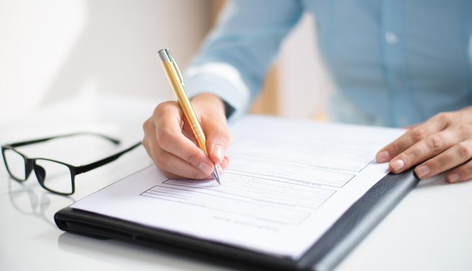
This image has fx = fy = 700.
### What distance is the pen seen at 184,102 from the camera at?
It's roughly 64.7 cm from the lens.

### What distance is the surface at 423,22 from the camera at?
It's roughly 87.6 cm from the lens.

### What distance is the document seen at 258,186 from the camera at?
It's roughly 60.8 cm from the lens.

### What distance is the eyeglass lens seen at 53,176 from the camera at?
It's roughly 72.0 cm from the lens.

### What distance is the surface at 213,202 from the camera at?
It's roughly 58.4 cm from the lens.

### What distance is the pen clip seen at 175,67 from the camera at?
It's roughly 64.3 cm from the lens.

